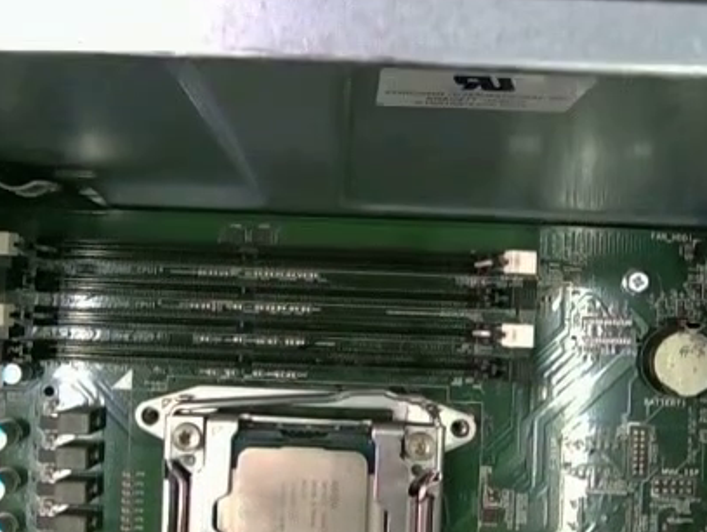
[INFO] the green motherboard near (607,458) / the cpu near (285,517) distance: 3.9 in
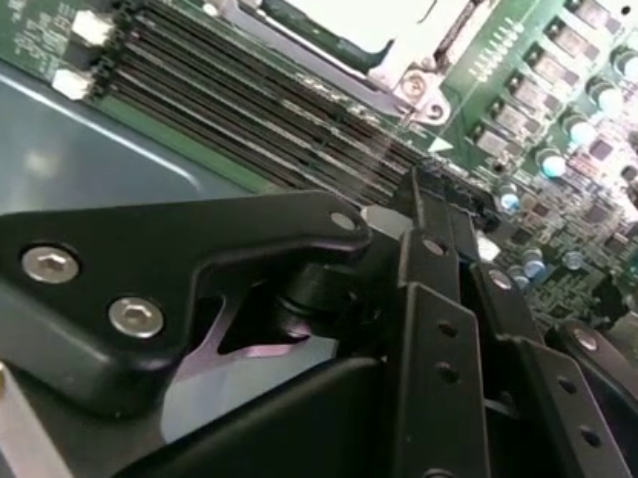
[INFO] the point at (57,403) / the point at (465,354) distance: 2.1 in
